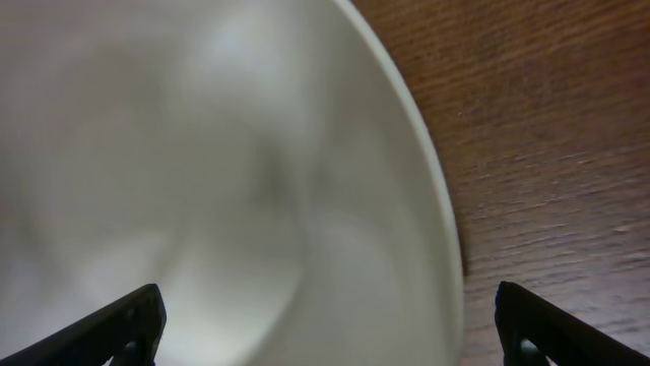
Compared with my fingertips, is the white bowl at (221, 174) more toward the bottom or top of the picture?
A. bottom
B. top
B. top
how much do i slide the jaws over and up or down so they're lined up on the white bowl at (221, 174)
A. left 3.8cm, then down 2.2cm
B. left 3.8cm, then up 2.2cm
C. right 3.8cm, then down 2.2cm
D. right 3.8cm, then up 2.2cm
B. left 3.8cm, then up 2.2cm
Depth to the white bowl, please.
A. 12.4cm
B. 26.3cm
A. 12.4cm
